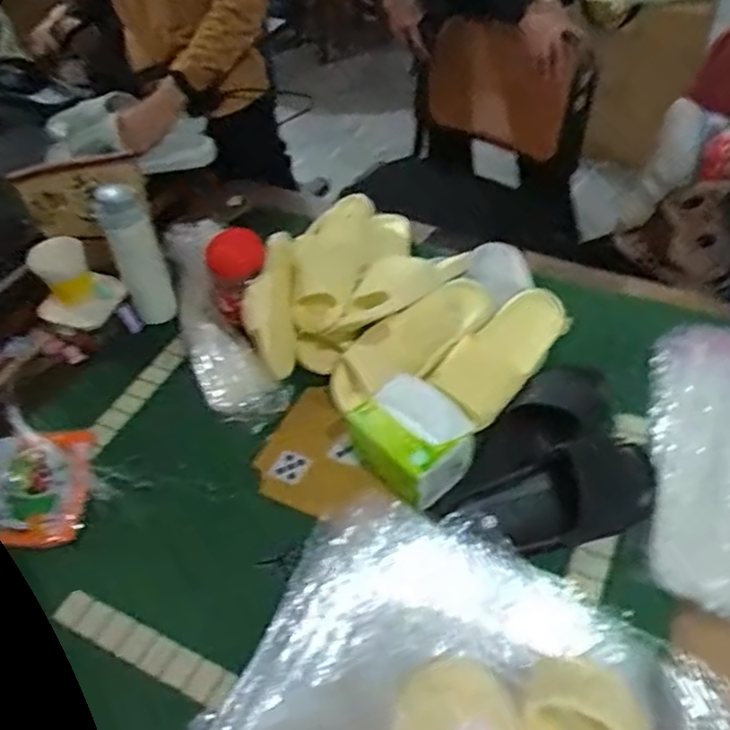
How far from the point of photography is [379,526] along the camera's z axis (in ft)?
2.548

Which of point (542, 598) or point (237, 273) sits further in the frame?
point (237, 273)

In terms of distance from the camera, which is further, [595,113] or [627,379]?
[595,113]

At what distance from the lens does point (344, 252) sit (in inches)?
44.35

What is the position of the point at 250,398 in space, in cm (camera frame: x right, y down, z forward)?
(-15.3, 4.5, 96.0)

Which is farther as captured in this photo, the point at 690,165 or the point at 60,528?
the point at 690,165

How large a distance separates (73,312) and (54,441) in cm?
20.3

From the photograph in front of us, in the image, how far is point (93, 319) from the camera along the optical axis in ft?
3.414

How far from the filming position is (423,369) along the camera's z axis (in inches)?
36.68

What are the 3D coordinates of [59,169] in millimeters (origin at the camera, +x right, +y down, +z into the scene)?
(-424, -271, 993)

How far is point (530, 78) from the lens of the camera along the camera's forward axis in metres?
1.524

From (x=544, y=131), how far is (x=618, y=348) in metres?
0.795

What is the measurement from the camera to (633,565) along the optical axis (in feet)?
2.600

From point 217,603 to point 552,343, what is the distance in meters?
0.540

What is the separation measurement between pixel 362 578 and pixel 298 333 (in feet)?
1.285

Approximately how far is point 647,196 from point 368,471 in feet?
2.949

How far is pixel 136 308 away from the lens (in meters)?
1.075

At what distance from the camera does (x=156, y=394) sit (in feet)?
3.275

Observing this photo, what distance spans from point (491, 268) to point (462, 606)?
51.5 centimetres

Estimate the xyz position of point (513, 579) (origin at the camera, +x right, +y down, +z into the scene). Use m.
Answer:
(0.156, 0.226, 0.753)

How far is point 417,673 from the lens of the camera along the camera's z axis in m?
0.703

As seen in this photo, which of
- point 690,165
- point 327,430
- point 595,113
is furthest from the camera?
point 595,113

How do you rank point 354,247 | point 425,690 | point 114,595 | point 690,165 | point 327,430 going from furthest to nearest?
point 690,165
point 354,247
point 327,430
point 114,595
point 425,690
